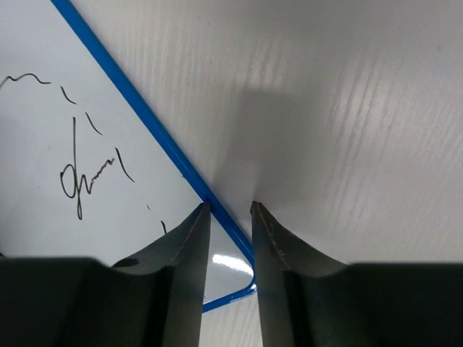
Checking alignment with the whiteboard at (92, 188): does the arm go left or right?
left
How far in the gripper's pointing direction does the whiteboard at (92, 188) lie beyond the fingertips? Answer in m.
0.019
